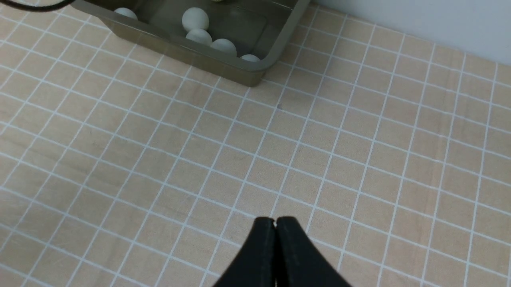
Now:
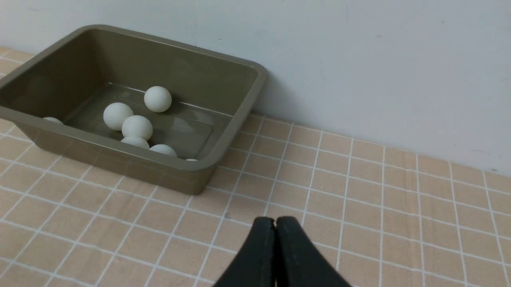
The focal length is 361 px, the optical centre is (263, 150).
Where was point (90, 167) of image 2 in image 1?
[162, 56]
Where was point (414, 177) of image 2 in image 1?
[458, 77]
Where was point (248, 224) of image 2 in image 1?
[297, 114]
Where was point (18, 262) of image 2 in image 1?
[118, 135]
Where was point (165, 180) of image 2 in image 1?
[227, 73]
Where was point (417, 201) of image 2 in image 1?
[455, 100]
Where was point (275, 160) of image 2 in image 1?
[325, 55]
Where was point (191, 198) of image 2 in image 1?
[248, 89]
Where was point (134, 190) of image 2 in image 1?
[201, 79]
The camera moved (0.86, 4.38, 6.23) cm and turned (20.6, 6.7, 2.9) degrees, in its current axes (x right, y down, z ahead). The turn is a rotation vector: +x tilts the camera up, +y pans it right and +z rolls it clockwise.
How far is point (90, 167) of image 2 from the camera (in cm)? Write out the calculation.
Same point in image 1: (162, 56)
Lens distortion: small
Corrected for the turn = (162, 56) rotated by (-20.6, -6.7, -2.9) degrees = (116, 193)
Shift in x = 116 - 90 = 26 px
Pixels from centre = 116 - 263 = -147 px
Depth = (focal length * move right - pixels from centre * move ahead) / shift = (361 * 0.86 - (-147) * 6.23) / 26 = (310.46 - (-915.81)) / 26 = 1226.27 / 26 = 47.2 cm
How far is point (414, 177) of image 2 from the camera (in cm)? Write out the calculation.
Same point in image 1: (458, 77)
Lens distortion: small
Corrected for the turn = (458, 77) rotated by (-20.6, -6.7, -2.9) degrees = (404, 201)
Shift in y = 201 - 177 = 24 px
Pixels from centre = 201 - 150 = 51 px
Depth = (focal length * move down - pixels from centre * move ahead) / shift = (361 * 4.38 - 51 * 6.23) / 24 = (1581.18 - 317.73) / 24 = 1263.45 / 24 = 52.6 cm
